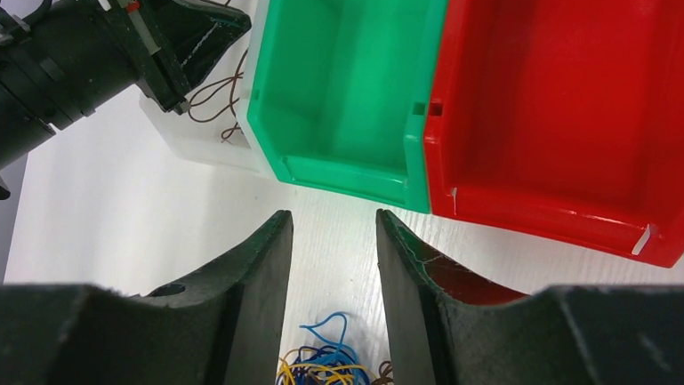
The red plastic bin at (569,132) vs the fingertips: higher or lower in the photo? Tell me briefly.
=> In the photo, the red plastic bin at (569,132) appears higher than the fingertips.
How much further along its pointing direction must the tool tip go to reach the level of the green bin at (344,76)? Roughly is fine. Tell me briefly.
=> The green bin at (344,76): 18 centimeters.
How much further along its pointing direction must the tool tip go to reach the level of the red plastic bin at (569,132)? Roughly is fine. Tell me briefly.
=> The red plastic bin at (569,132): 9 centimeters.
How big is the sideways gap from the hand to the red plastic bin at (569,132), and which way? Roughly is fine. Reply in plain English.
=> Roughly 14 centimeters to the right for the red plastic bin at (569,132).
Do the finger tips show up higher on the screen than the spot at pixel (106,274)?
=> Yes.
